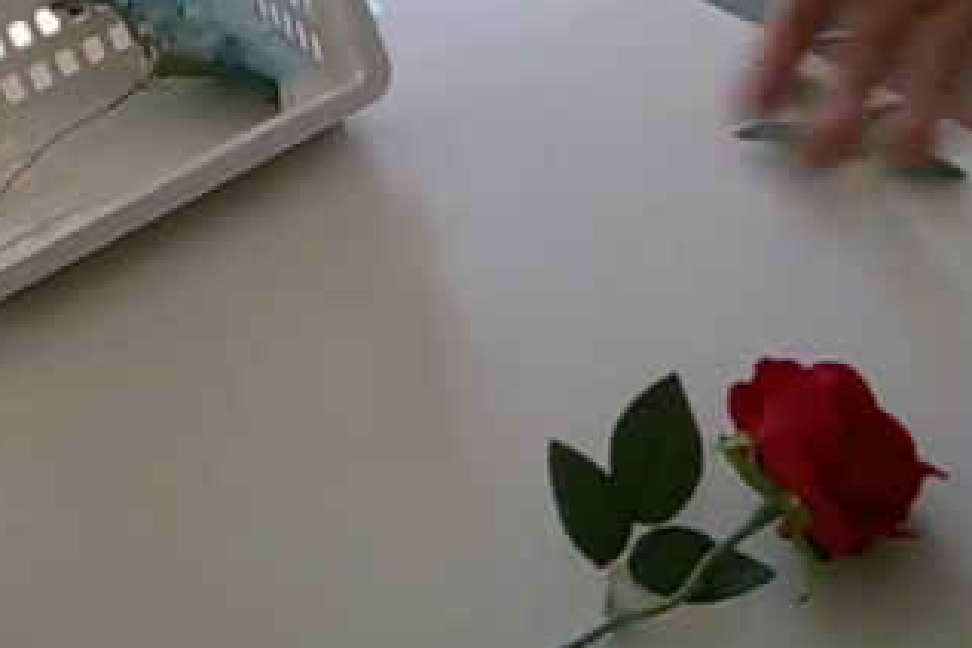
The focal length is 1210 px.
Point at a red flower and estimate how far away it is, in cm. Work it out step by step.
Pixel: (832, 450)
Endpoints: (776, 492), (880, 407)
Size in pixels = √((880 − 776)² + (492 − 407)²) = 134 px
Real size ≈ 5.6 cm
Distance = focal length × real size ÷ size in pixels = 1210 × 5.6 ÷ 134 = 50.6 cm
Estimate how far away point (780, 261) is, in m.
0.658
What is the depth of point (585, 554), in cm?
53.3
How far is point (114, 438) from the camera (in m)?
0.689
